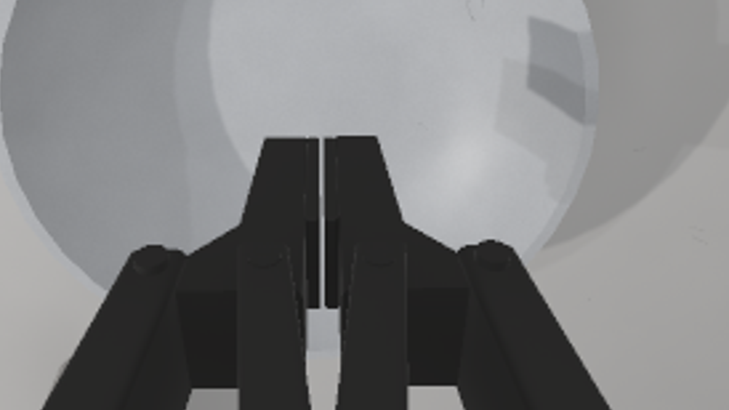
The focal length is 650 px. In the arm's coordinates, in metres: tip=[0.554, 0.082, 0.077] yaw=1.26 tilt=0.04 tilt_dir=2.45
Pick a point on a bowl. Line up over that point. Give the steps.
Bowl: pixel (286, 33)
Where the gripper would land: (317, 63)
Gap right in the picture ≈ -0.008 m
Gap up in the picture ≈ 0.009 m
Picture right, in the arm's axes = (cos(yaw), sin(yaw)) = (cos(1.26), sin(1.26)) = (0.306, 0.952)
Picture up, in the arm's axes = (-sin(yaw), cos(yaw)) = (-0.952, 0.306)
Move = gap right * picture right + gap up * picture up = -0.008 * (0.306, 0.952) + 0.009 * (-0.952, 0.306) = (-0.011, -0.005) m
Target = tip + move = (0.554, 0.082) + (-0.011, -0.005) = (0.543, 0.077) m
Distance to move = sqrt((-0.011)^2 + (-0.005)^2) = 0.012 m
Lined up to begin with (within 0.02 m)? 0.012 < 0.02, so yes
